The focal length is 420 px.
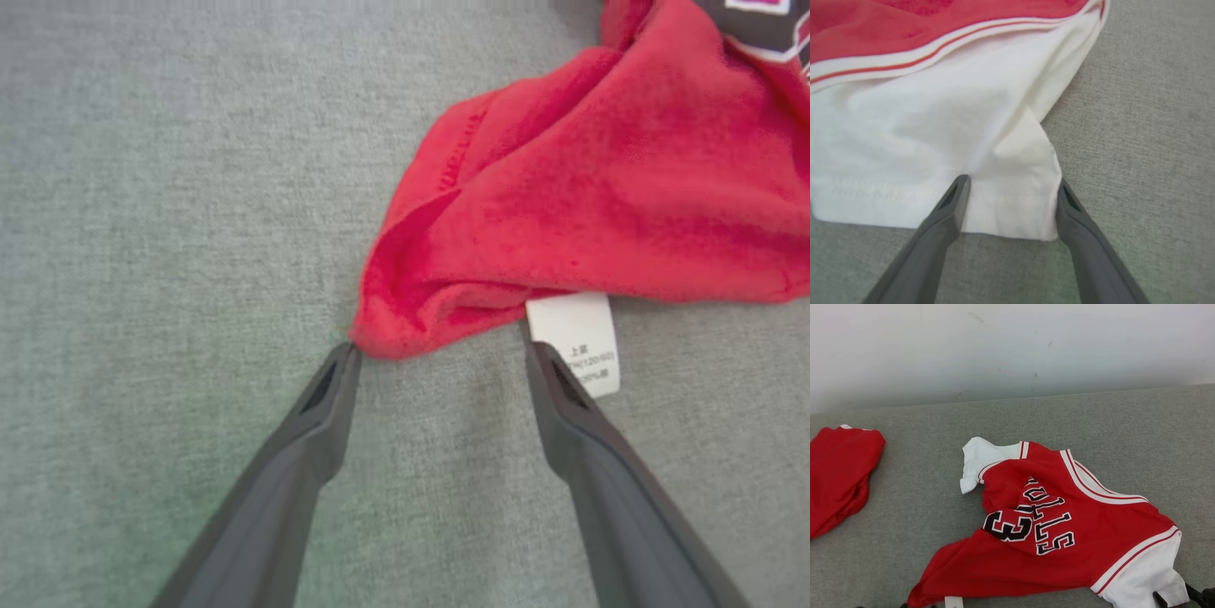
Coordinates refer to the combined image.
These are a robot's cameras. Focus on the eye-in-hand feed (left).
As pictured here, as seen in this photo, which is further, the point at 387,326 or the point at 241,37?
the point at 241,37

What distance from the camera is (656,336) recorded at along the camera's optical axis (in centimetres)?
12.6

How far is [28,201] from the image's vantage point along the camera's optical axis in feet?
0.327

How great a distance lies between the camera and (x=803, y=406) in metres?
0.134

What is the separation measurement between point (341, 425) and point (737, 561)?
0.127 m

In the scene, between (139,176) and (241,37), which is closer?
(139,176)

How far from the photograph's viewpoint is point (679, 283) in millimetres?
119

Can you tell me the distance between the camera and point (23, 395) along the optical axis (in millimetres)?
90

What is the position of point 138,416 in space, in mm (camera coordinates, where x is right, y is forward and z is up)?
(-58, 94, -25)

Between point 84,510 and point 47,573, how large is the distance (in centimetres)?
1.2

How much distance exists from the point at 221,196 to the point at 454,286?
64 millimetres

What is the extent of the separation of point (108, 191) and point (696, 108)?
161 mm

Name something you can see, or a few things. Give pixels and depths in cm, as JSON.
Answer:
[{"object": "white care label", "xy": [578, 338], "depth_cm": 11.3}]

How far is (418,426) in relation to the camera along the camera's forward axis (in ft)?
0.346

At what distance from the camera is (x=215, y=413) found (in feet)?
0.319

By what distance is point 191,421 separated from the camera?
0.315 ft

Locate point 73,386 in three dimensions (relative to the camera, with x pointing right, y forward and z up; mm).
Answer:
(-72, 93, -18)
